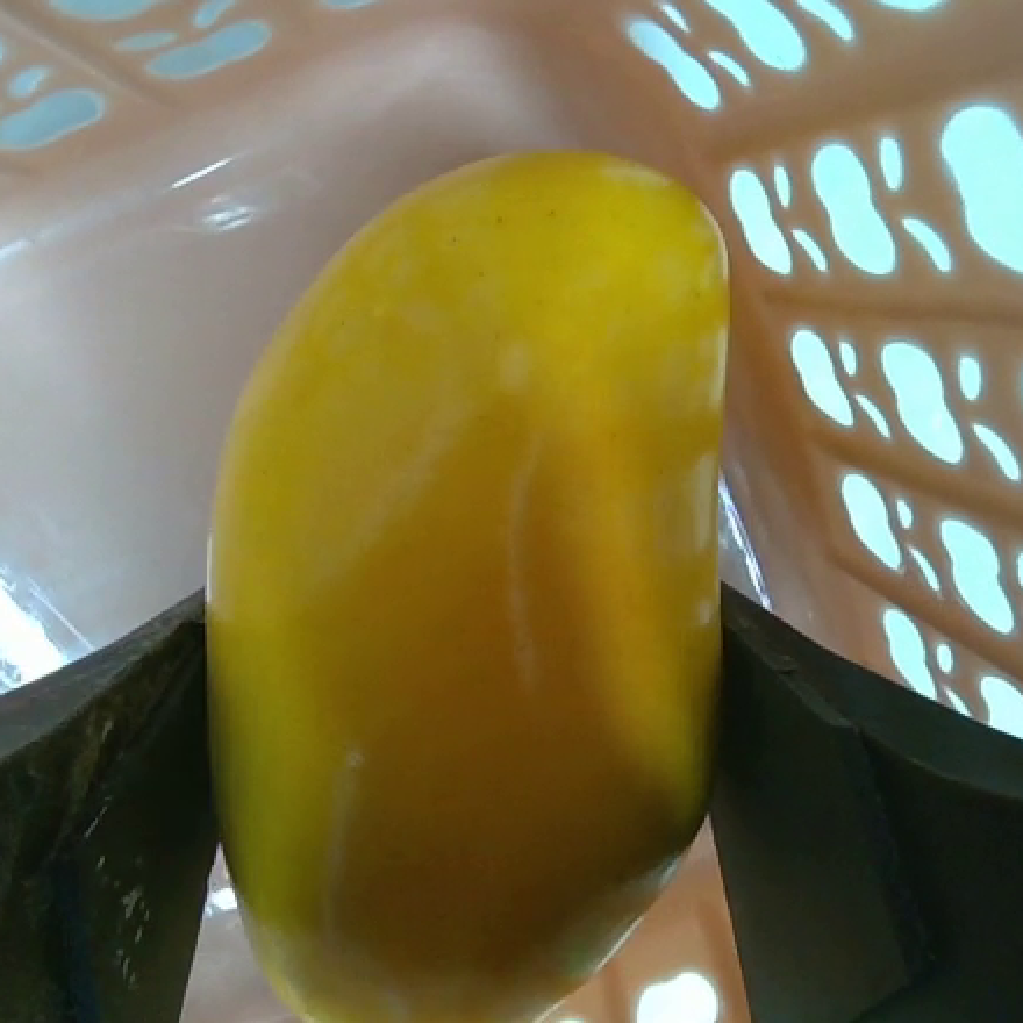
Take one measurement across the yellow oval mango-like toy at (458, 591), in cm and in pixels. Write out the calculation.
Actual span ≈ 6.5 cm
Endpoints: (208, 586), (717, 597)
Apparent span = √((717 − 208)² + (597 − 586)²) = 509 px
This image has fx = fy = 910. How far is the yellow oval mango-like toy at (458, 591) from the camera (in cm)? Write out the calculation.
Depth = focal length × actual span / apparent span = 910 × 6.5 / 509 = 11.6 cm
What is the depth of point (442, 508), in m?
0.109
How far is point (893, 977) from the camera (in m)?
0.077
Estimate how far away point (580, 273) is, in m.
0.110
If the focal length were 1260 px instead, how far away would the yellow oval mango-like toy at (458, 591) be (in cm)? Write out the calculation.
Depth = focal length × actual span / apparent span = 1260 × 6.5 / 509 = 16.1 cm
